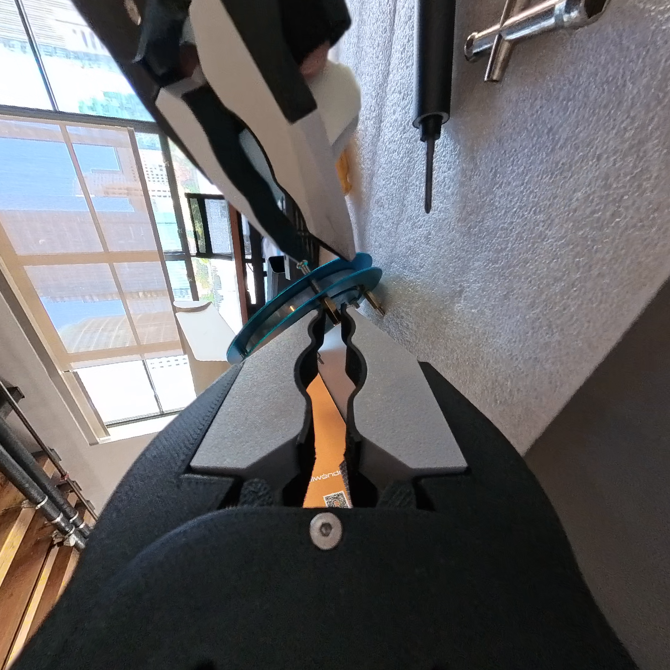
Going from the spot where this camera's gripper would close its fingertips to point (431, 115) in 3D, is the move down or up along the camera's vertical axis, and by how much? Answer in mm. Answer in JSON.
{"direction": "up", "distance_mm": 84}

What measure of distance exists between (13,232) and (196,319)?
141.50 inches

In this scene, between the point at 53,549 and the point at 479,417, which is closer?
the point at 479,417

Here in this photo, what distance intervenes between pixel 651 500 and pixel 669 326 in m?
0.05

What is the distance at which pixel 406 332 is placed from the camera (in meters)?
0.19

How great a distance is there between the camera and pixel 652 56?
70 mm

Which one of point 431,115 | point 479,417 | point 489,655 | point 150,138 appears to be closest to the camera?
point 489,655

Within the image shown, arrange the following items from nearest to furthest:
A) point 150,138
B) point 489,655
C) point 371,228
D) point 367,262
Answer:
point 489,655
point 367,262
point 371,228
point 150,138

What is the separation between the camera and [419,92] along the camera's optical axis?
126 millimetres

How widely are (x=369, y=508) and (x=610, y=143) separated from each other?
0.380 ft

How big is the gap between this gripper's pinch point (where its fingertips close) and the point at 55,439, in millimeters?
5062

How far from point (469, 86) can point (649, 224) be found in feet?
0.30

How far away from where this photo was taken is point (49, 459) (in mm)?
3273

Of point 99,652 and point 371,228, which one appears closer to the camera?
point 99,652

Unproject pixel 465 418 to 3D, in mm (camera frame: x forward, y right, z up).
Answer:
(76, 35, -22)

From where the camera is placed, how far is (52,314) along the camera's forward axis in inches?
121.38

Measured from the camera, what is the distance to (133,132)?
8.322ft

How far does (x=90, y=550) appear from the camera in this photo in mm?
52

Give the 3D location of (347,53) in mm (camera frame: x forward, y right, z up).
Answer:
(213, 9, 213)

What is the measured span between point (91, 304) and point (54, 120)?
1.71 meters

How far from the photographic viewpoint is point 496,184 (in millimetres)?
114

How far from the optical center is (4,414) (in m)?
2.87

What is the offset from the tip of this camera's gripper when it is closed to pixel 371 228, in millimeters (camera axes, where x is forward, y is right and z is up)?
(60, 28, 67)

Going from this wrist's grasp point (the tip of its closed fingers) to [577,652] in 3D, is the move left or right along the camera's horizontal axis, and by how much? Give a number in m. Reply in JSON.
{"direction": "right", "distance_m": 0.033}

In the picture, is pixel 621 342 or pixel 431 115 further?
pixel 431 115

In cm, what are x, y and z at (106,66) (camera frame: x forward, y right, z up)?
(237.0, -192.3, 226.7)

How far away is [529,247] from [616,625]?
13.4cm
